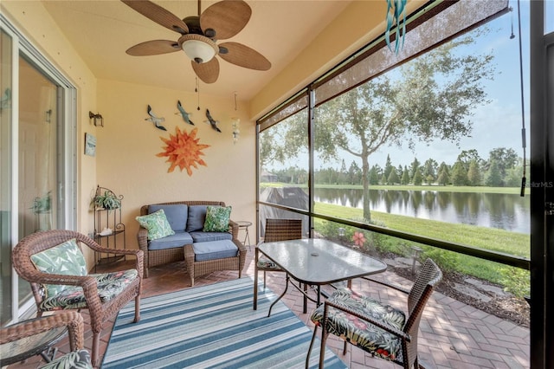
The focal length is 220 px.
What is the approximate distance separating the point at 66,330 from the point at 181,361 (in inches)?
30.6

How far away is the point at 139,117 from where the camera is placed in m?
3.88

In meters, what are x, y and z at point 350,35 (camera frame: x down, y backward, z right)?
(-1.38, -2.09, 0.68)

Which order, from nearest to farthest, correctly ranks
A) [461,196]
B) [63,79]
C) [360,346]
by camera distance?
1. [360,346]
2. [461,196]
3. [63,79]

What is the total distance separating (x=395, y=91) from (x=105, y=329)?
11.0 ft

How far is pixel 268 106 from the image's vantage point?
12.7 ft

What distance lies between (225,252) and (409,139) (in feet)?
8.20

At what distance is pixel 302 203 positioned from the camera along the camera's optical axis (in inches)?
134

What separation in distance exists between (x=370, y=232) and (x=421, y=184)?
2.22 feet

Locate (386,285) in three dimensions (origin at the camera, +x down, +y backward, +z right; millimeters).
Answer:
(734, -1634, 797)

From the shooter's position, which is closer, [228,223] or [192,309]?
[192,309]

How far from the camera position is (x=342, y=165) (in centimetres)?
263

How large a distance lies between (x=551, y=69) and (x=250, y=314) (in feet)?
9.03

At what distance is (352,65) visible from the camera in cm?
232

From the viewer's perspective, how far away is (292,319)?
85.7 inches

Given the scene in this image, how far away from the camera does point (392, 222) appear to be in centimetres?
198

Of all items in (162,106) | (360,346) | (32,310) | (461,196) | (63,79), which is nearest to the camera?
(360,346)

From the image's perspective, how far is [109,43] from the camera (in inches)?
105

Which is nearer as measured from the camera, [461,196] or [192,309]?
[461,196]

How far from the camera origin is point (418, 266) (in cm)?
182

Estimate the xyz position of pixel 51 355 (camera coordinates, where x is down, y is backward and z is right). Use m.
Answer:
(1.25, -1.63, -1.64)

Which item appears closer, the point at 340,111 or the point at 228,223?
the point at 340,111

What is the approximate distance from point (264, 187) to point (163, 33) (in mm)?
2952
